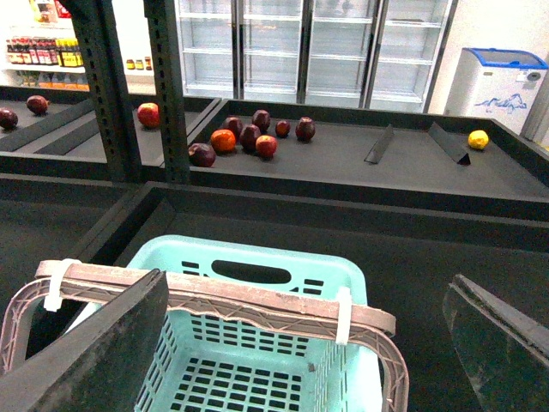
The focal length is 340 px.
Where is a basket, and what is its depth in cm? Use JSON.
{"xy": [212, 365], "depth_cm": 51.3}
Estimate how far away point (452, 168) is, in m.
1.177
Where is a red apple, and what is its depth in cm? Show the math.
Pixel: (266, 143)
Edge pixels: (263, 157), (268, 136)
Apparent size = sqrt((268 - 263)^2 + (157 - 136)^2) = 22 px
Real size: about 7.4 cm
Distance from the camera = focal length * real size / apparent size = 340 * 7.4 / 22 = 114.4 cm
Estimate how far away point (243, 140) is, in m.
1.252
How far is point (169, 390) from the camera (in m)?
0.445
